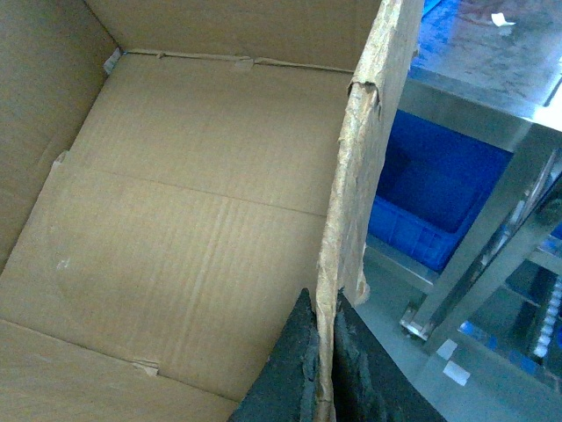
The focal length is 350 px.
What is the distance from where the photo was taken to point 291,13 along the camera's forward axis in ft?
0.902

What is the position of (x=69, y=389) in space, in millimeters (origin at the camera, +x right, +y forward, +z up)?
(-126, 208, -101)

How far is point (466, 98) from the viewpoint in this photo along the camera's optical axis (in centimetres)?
50.6

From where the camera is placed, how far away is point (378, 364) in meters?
0.070

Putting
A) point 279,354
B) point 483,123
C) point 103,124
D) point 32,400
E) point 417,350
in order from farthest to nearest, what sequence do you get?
point 417,350 > point 483,123 > point 103,124 > point 32,400 > point 279,354

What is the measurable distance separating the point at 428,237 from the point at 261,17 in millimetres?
666

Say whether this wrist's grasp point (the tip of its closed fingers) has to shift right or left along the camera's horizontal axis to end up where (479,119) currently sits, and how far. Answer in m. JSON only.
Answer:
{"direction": "right", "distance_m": 0.274}

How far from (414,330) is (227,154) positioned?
3.281ft

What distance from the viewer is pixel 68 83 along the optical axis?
329 millimetres

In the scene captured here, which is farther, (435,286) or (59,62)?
(435,286)

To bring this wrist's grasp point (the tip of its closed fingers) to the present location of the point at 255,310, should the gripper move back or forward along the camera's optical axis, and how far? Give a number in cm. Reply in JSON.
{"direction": "forward", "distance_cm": 16.0}

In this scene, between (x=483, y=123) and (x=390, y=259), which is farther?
(x=390, y=259)

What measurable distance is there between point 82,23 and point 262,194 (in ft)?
0.784

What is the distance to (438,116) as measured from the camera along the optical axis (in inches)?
21.61

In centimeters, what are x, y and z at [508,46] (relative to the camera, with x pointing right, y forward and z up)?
(37.7, 58.8, 28.9)

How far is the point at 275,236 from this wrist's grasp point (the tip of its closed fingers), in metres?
0.179

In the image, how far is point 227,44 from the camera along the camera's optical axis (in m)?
0.331

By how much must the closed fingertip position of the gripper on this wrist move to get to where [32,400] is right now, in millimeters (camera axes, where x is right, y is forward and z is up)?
(-139, 83, -72)

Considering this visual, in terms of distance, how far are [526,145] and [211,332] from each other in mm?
490

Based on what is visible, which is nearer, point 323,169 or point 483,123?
point 323,169

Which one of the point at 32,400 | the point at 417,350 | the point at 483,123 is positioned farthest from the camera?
the point at 417,350

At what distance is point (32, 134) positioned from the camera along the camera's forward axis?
0.309 meters

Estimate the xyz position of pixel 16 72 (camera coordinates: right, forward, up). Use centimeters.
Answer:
(-21.8, 28.8, 11.9)

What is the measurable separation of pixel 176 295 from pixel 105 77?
0.247m

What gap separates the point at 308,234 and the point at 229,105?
14.7cm

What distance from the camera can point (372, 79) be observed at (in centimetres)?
9.4

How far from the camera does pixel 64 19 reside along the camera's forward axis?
31.4 centimetres
